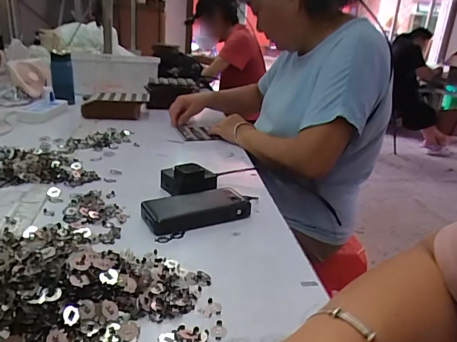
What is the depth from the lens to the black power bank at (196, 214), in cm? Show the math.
Opposite edges: (143, 220), (249, 201)
Physical span across the line of sight ≈ 16.2 cm
Span in the image = √((249 - 143)² + (220 - 201)²) = 108 px
Focal length ≈ 400 px
Distance = focal length × physical span / span in the image = 400 × 16.2 / 108 = 60.0 cm
